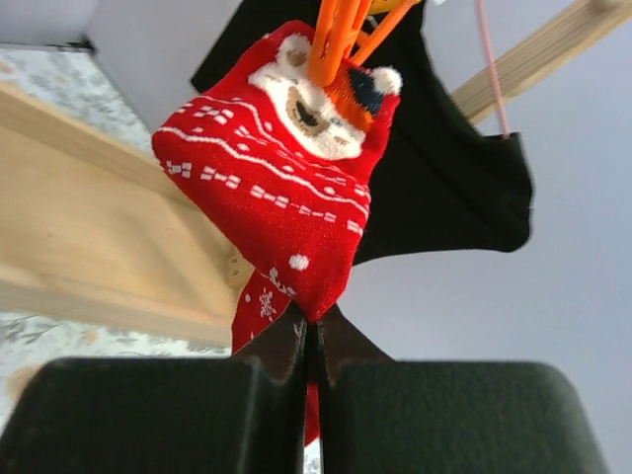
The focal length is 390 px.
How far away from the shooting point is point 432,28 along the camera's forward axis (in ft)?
1.61

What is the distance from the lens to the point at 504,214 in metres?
0.33

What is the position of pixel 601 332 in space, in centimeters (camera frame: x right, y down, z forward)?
(42.9, 13.6, 57.5)

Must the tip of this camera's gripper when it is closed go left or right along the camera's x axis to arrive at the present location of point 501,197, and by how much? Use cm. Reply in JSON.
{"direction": "right", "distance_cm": 15.6}

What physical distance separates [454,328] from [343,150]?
0.56 metres

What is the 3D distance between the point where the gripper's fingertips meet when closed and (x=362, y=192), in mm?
42

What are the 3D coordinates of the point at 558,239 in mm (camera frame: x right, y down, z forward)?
(344, -3, 547)

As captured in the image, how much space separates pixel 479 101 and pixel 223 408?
43.6 cm

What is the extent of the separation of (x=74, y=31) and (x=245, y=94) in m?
0.67

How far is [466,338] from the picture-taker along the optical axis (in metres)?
0.65

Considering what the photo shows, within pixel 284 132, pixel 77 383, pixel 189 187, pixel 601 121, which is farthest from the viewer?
pixel 601 121

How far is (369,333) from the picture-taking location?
703 millimetres

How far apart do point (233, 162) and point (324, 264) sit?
4.6 centimetres

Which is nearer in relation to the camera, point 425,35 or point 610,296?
point 425,35

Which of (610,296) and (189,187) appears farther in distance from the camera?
(610,296)

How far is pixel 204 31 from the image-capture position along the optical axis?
1.953 ft

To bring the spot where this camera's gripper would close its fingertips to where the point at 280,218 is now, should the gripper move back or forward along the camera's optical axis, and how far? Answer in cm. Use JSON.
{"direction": "back", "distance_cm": 3.0}

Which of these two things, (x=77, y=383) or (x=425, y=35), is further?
(x=425, y=35)

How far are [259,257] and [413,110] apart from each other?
0.28 metres

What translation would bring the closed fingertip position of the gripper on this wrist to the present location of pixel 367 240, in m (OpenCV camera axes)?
(0.054, -0.020, 0.252)

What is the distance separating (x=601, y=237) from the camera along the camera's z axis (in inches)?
20.80

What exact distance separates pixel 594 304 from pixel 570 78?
1.059ft

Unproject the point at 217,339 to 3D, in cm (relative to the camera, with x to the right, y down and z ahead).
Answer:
(-13.1, 13.0, 51.4)

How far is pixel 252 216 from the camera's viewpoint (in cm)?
11.8

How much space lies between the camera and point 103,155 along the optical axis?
508 mm

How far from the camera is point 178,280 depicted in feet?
1.74

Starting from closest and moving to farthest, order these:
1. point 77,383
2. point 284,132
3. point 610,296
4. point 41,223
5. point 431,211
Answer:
point 77,383
point 284,132
point 431,211
point 41,223
point 610,296
